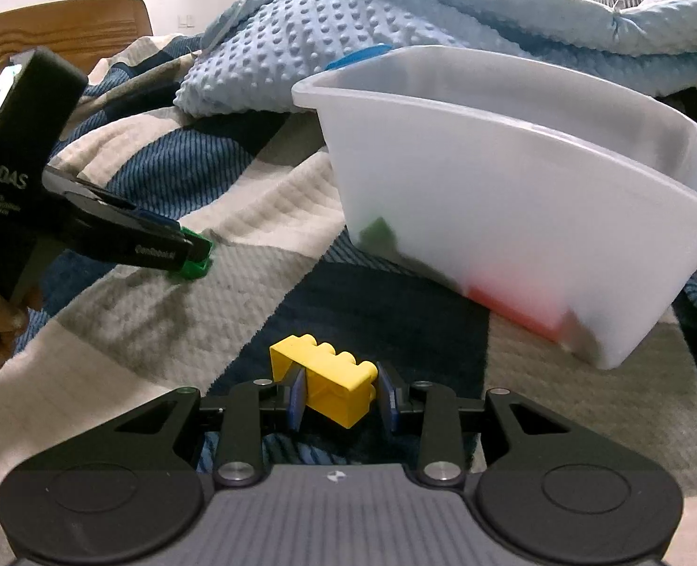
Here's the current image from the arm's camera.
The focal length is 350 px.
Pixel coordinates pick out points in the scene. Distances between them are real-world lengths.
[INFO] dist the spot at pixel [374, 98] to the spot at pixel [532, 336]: 17.1 cm
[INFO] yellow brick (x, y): [332, 384]
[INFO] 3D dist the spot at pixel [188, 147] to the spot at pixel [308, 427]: 33.9 cm
